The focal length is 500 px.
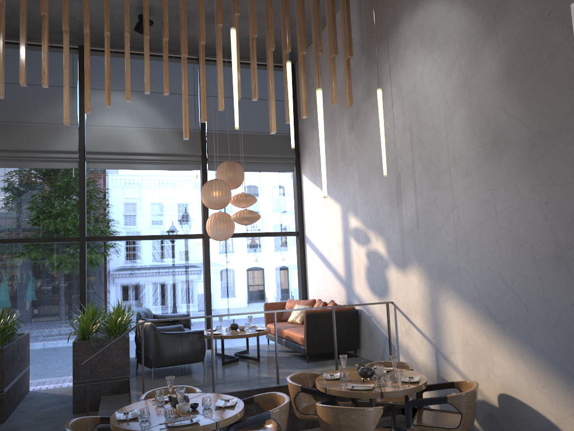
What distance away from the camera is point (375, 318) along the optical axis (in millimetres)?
6880

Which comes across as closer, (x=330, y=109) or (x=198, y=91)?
(x=330, y=109)

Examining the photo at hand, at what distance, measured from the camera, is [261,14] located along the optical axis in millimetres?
7872

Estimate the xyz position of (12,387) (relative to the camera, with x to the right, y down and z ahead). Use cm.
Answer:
(-363, 227, 658)

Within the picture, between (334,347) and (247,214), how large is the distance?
255 centimetres

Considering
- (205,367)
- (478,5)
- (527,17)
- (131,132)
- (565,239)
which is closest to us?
(565,239)

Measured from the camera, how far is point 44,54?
5.80 meters

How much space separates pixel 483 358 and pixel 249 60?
699 cm

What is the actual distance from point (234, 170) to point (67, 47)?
3.02 metres

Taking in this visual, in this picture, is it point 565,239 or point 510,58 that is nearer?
point 565,239

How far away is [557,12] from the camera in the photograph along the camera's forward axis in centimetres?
398

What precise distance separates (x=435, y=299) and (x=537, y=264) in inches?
60.8

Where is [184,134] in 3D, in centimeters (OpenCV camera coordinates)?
(-129, -101, 621)

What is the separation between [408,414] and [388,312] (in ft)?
6.67

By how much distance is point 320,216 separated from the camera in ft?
28.7

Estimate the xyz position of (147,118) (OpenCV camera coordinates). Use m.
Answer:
(-2.48, -1.72, 8.86)

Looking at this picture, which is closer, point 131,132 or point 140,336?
point 140,336

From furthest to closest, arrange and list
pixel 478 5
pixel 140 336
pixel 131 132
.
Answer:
pixel 131 132 > pixel 140 336 > pixel 478 5

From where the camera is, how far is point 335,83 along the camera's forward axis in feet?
22.9

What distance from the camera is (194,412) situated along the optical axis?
409cm

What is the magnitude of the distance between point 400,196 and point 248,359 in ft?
11.1

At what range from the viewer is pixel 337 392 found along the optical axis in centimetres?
457

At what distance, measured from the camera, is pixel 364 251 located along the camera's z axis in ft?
23.5
